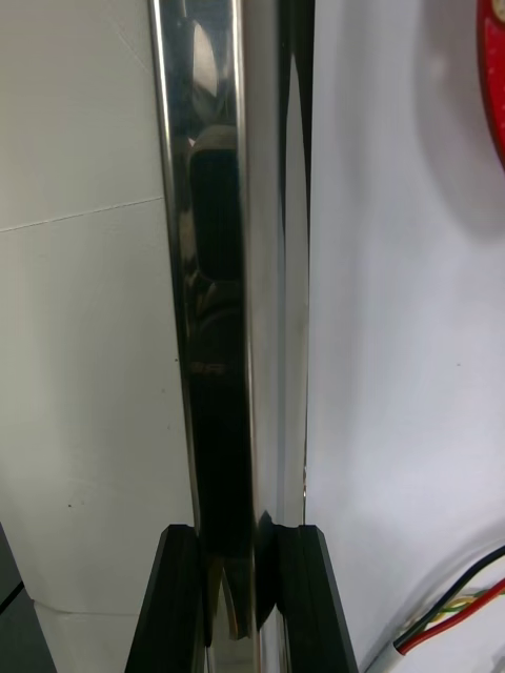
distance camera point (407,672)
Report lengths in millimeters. 129 mm
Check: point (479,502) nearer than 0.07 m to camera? no
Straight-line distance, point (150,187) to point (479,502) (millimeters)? 110 mm
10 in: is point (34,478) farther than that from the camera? no
